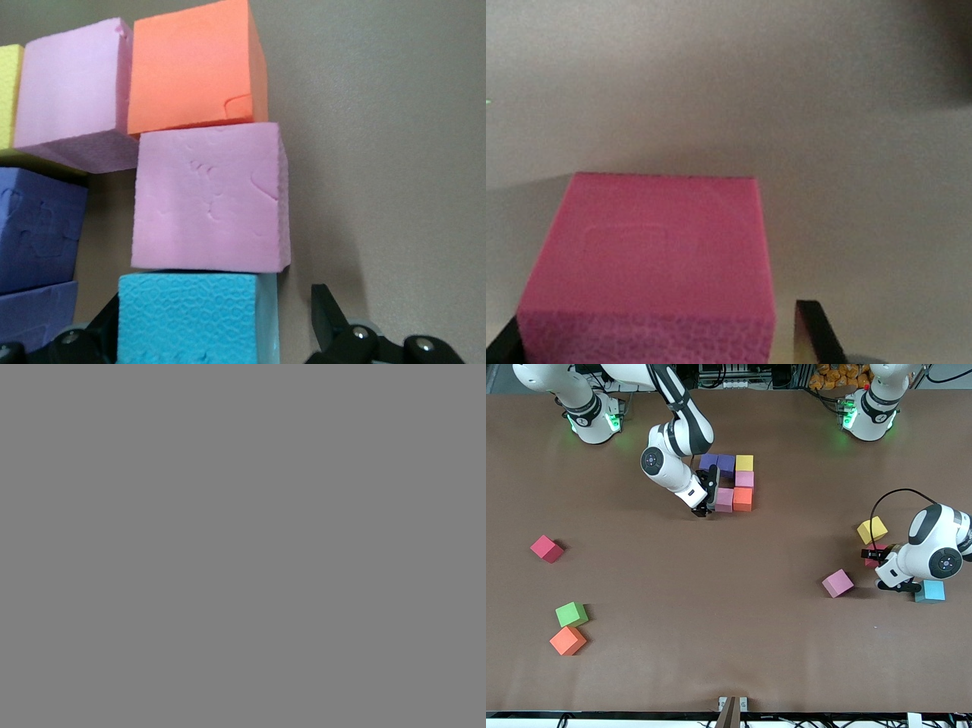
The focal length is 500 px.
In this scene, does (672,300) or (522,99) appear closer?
(672,300)

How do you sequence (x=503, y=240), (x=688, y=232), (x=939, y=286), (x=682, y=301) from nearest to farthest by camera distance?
(x=682, y=301), (x=688, y=232), (x=503, y=240), (x=939, y=286)

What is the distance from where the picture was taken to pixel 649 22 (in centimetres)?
13.7

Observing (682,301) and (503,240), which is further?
(503,240)

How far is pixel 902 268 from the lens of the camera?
0.194 metres

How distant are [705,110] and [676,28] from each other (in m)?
0.027

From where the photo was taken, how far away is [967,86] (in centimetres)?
15.3

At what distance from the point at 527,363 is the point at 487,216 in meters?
0.065

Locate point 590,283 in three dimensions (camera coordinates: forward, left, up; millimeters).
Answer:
(122, 34, -25)

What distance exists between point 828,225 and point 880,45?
0.066 m

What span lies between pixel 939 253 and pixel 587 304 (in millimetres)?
133

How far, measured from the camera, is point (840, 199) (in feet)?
0.573

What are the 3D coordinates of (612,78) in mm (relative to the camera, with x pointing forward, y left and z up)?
(146, 35, 31)

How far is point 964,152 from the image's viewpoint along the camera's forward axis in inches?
6.55

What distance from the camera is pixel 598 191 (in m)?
0.155

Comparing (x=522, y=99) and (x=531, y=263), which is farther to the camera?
(x=531, y=263)

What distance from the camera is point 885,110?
0.513 ft

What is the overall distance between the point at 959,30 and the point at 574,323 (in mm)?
131

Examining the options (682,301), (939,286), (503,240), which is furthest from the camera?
(939,286)

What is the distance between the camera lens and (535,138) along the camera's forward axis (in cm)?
15.5

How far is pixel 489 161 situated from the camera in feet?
0.521

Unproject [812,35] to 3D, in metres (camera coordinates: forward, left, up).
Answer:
(0.142, -0.024, 0.042)

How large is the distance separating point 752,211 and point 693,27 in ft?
0.188
